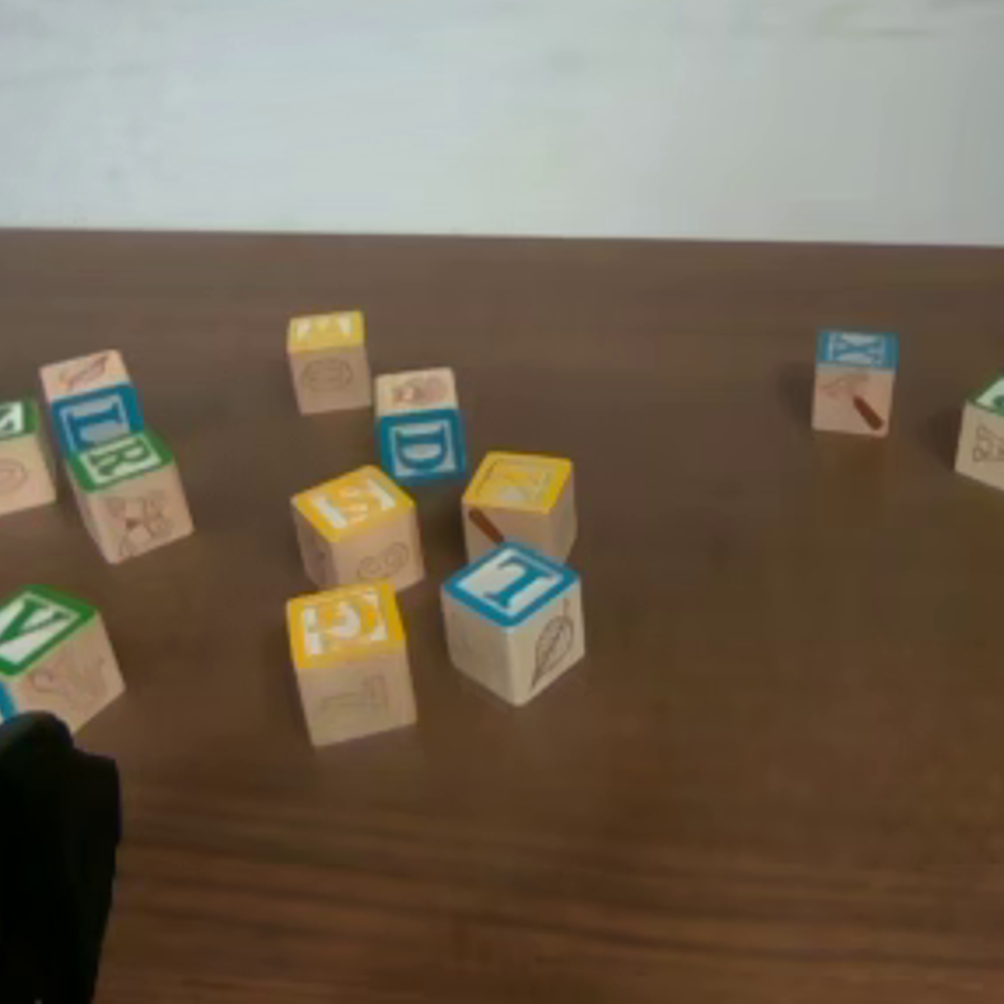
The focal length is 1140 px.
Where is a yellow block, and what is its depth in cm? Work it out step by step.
Position in the image: (348, 624)
Edges: (292, 635), (398, 613)
Apparent size = sqrt((398 - 292)**2 + (635 - 613)**2) = 108 px
True size ~ 3.0 cm
Depth = focal length * true size / apparent size = 1140 * 3.0 / 108 = 31.7 cm
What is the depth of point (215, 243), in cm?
63.9
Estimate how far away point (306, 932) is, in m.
0.270
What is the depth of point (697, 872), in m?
0.282
